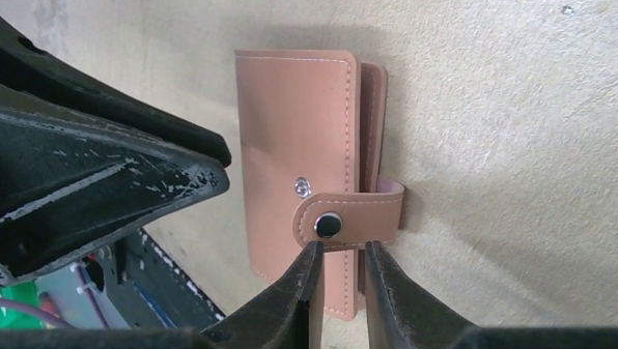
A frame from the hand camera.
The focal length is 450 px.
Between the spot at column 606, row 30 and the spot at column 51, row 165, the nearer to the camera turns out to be the spot at column 606, row 30.
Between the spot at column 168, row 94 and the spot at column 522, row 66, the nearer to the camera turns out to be the spot at column 522, row 66.
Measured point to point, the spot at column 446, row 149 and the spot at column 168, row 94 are 198 mm apart.
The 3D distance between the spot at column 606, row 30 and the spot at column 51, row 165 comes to 170 mm.
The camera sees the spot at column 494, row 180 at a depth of 138 mm.
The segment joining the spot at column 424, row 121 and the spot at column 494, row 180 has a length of 31 mm.
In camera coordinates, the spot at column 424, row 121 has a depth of 154 mm.
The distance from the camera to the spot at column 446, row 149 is 149 mm.
